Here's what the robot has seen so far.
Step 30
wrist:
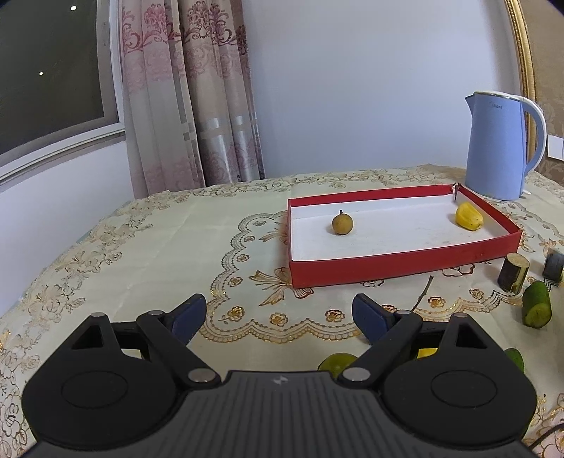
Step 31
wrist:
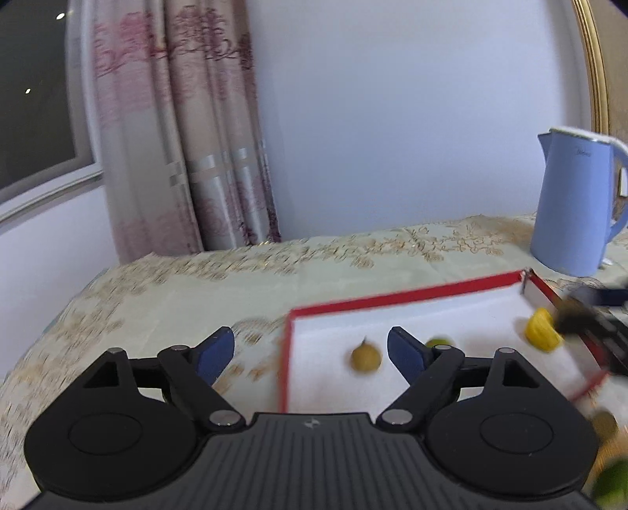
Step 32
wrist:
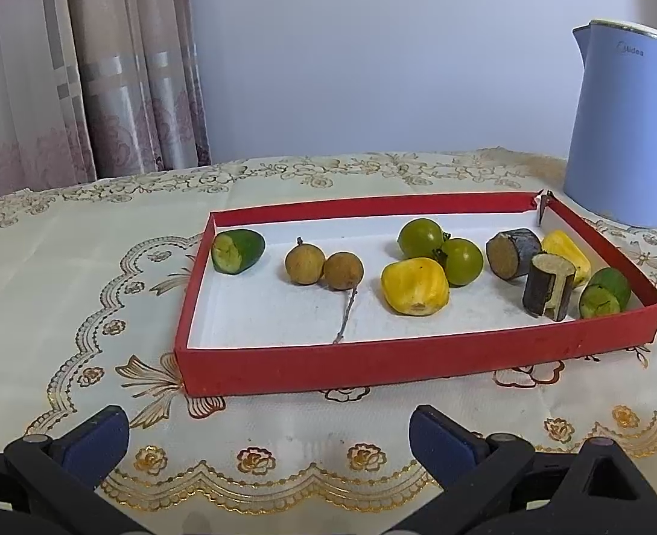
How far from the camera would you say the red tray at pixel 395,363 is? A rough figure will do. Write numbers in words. Twenty-three centimetres.
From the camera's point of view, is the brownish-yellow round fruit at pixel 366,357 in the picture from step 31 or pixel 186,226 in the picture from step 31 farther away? Pixel 186,226 in the picture from step 31.
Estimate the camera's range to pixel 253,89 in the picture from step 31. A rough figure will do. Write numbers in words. One hundred five centimetres.
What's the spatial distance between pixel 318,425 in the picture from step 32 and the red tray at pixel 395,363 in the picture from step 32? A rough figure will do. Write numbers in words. Five centimetres.
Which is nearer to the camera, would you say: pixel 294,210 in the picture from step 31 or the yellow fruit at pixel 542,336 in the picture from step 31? The yellow fruit at pixel 542,336 in the picture from step 31.
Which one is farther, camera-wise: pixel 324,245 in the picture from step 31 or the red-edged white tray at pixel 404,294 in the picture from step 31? Pixel 324,245 in the picture from step 31.
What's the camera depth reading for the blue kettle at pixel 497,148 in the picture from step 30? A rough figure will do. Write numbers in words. Thirty-nine centimetres.
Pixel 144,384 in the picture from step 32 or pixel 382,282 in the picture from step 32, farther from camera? Pixel 382,282 in the picture from step 32.
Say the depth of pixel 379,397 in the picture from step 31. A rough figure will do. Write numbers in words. Twenty-four centimetres.
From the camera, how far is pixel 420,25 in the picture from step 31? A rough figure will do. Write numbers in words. Seventy-two centimetres.
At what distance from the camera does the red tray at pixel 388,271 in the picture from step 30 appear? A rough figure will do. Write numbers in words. Twenty-six centimetres.
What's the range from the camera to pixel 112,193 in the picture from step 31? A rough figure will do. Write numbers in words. Seventy centimetres.
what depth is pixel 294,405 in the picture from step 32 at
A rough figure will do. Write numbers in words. Twenty-three centimetres.
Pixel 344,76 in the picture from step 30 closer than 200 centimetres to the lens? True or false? True.
